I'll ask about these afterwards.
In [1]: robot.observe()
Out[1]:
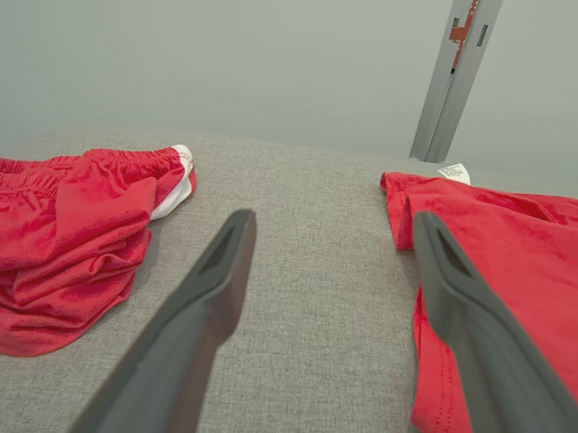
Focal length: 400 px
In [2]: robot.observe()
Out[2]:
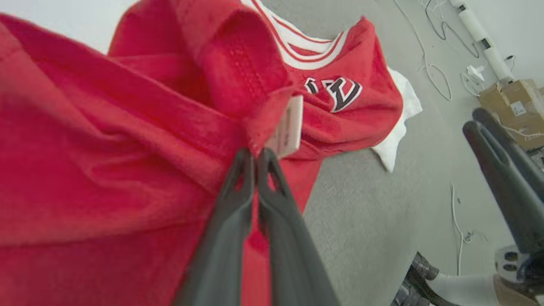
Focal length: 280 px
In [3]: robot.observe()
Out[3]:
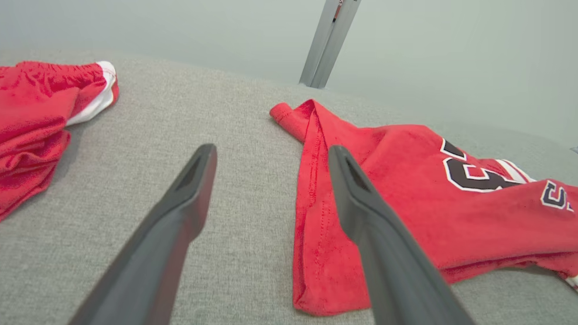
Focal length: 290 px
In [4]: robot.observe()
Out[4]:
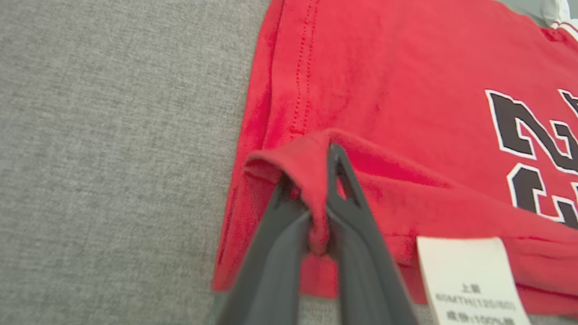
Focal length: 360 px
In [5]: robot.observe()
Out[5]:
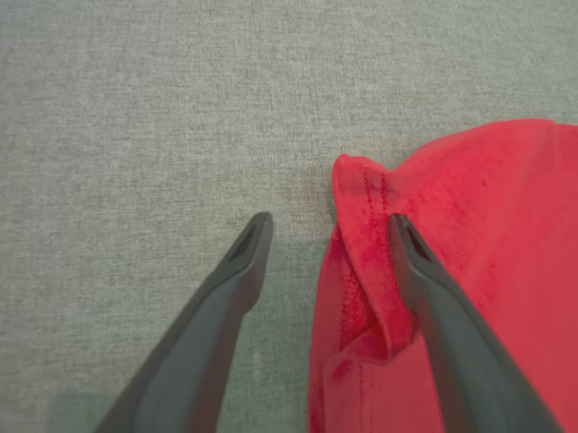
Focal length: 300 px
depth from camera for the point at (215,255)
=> about 11.3 centimetres
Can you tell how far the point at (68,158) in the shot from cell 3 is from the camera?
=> about 20.8 centimetres
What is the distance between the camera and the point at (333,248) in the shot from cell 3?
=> about 20.7 centimetres
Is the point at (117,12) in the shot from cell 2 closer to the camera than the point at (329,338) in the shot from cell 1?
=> yes
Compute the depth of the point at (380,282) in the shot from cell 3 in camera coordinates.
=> about 6.8 centimetres
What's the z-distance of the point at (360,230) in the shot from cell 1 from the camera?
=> about 31.6 centimetres
